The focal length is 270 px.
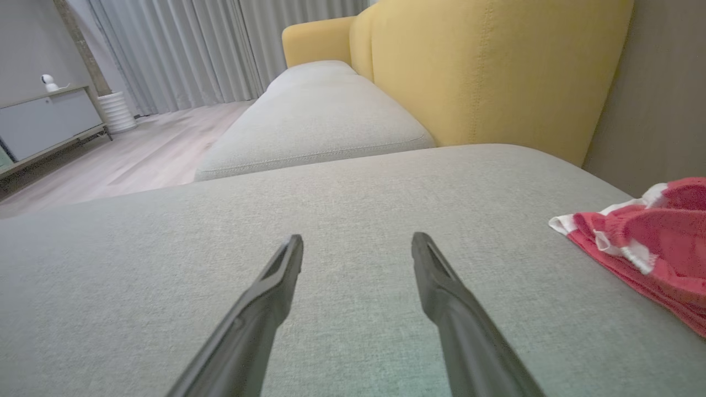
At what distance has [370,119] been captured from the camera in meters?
0.66

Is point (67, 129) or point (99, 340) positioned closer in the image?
point (99, 340)

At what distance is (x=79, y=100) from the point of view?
211.7cm

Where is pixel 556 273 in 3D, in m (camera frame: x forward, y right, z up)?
(0.196, 0.149, -0.039)

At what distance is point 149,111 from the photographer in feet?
10.80

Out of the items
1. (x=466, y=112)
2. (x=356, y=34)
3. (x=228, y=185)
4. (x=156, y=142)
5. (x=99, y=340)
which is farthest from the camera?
(x=156, y=142)

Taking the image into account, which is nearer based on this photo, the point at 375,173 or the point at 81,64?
the point at 375,173

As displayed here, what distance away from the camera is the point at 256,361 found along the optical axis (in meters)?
0.07

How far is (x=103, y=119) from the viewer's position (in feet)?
7.76

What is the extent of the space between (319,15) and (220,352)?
12.331 ft

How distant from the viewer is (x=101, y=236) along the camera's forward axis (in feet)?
0.95

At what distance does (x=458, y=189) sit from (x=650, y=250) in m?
0.17

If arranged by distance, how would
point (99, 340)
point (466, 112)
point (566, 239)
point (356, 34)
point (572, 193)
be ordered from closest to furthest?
point (99, 340), point (566, 239), point (572, 193), point (466, 112), point (356, 34)

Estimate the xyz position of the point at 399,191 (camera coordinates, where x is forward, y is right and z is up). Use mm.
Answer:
(309, 52, 33)

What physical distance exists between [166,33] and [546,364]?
4.11 meters

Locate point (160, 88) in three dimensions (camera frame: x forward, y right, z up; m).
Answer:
(3.176, -2.309, 1.581)

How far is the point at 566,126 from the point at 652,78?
0.469 feet

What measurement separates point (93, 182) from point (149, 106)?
2287mm

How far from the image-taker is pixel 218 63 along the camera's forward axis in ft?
10.20

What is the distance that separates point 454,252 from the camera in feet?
0.72

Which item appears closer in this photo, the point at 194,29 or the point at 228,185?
the point at 228,185

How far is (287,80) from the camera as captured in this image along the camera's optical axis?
150.0 cm

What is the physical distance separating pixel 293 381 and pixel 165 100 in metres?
4.14
